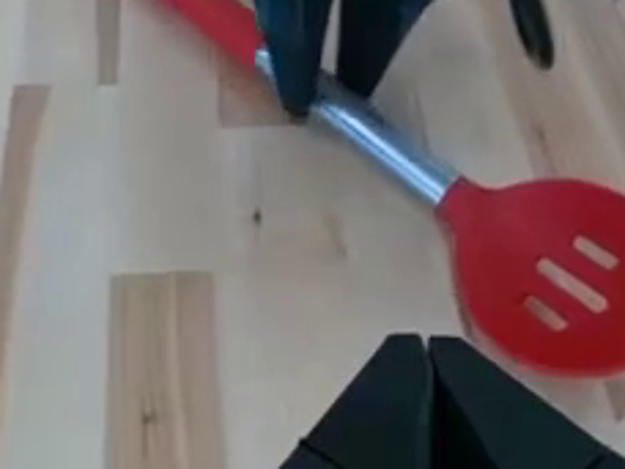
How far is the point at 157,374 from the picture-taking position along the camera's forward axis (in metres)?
0.310

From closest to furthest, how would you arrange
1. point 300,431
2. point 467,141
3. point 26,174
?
1. point 300,431
2. point 26,174
3. point 467,141

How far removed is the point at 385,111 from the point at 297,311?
0.115 meters

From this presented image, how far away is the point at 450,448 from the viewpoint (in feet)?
0.270

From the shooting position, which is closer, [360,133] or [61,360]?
[61,360]

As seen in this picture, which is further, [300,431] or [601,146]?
[601,146]

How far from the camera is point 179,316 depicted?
325 millimetres

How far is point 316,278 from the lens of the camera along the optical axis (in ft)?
1.122

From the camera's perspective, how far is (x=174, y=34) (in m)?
0.418

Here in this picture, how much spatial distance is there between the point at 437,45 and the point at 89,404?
0.787 feet

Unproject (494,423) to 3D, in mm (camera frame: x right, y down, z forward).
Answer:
(16, 16, 77)

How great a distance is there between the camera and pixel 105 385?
0.306 metres

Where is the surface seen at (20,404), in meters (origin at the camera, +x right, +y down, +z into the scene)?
(-0.097, 0.056, 0.299)

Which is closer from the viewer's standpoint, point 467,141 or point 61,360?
point 61,360

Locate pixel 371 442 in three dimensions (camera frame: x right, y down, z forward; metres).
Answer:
(0.005, 0.017, 0.073)

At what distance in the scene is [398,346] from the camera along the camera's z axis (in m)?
0.099

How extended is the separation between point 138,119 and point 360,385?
315 mm

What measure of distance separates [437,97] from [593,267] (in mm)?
116

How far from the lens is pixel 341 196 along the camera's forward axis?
0.367m

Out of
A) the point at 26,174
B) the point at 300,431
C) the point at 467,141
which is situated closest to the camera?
the point at 300,431

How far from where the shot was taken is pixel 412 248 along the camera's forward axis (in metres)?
0.355

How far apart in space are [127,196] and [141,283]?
42mm

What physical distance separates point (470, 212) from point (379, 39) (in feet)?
0.268
